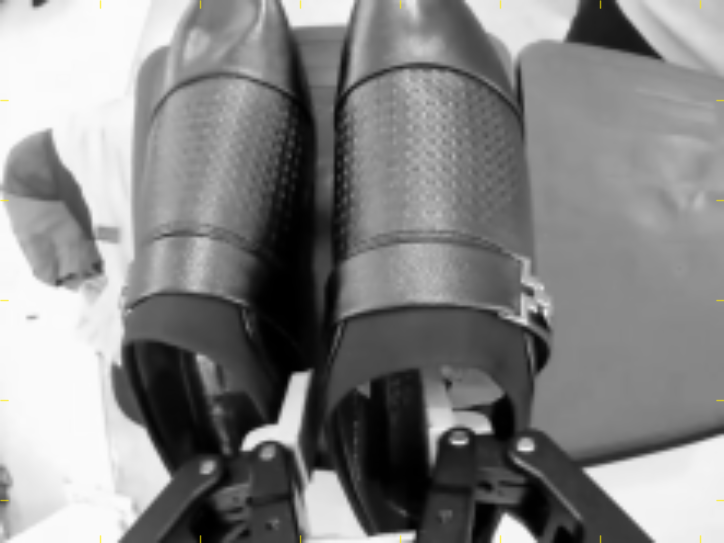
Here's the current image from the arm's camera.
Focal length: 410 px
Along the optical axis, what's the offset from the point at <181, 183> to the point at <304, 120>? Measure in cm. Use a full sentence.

Seen from the camera, the point at <304, 120> lies further off than the point at <181, 183> by about 3.2 centimeters.

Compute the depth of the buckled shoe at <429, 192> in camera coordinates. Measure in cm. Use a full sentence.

By my estimate, the buckled shoe at <429, 192> is 13.2 centimeters from the camera.

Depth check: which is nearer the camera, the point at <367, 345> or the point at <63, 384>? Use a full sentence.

Of the point at <367, 345> and the point at <63, 384>, the one in front from the camera's view is the point at <367, 345>.

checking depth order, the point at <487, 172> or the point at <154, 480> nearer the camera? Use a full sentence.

The nearer to the camera, of the point at <487, 172> and the point at <154, 480>, is the point at <487, 172>.

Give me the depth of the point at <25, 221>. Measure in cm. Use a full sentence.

Along the camera's viewing axis, the point at <25, 221> is 53.6 centimeters out.

